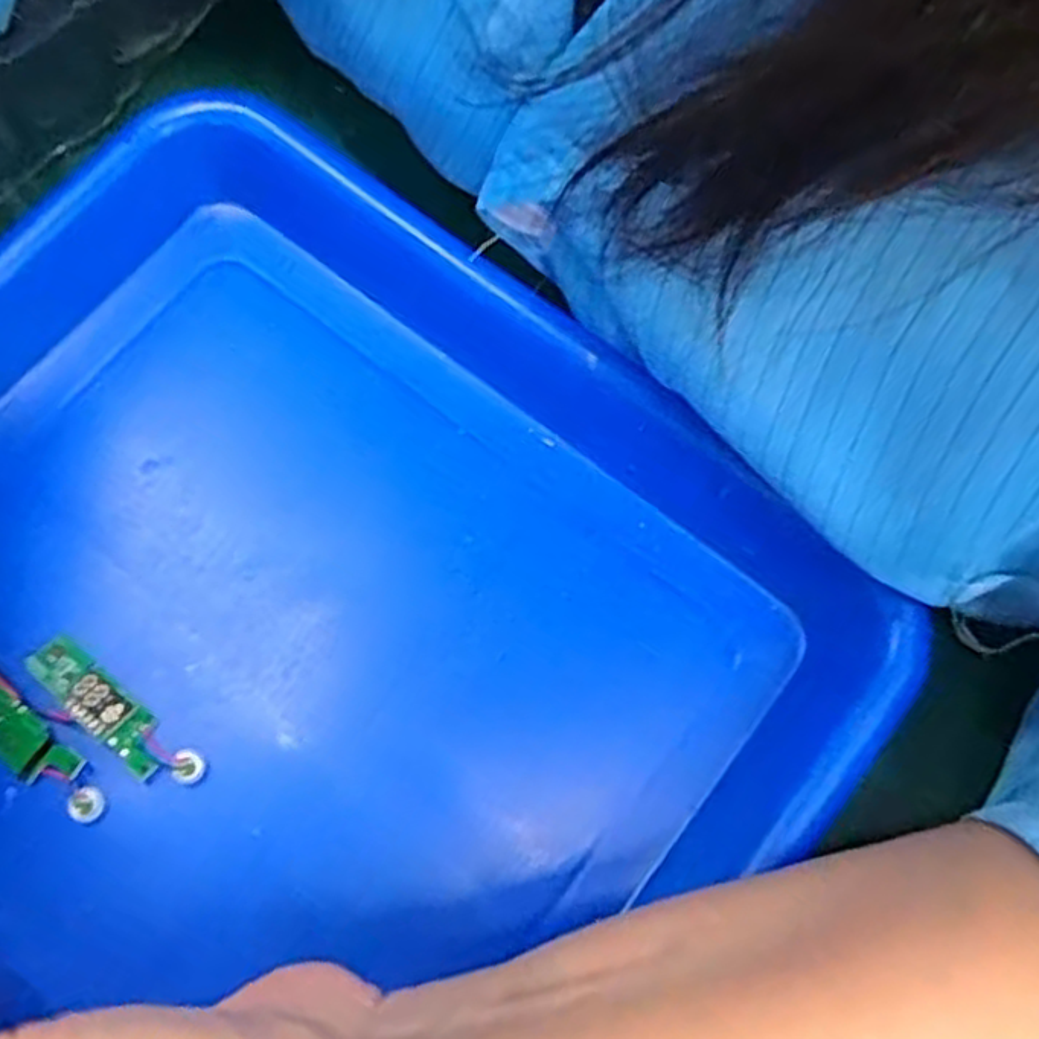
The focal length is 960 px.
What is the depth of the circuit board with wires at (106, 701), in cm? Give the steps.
Edges: (36, 650), (187, 785)
True size ≈ 4.9 cm
Size in the image = sqrt((187 - 36)^2 + (785 - 650)^2) = 203 px
Depth = focal length * true size / size in the image = 960 * 4.9 / 203 = 23.2 cm
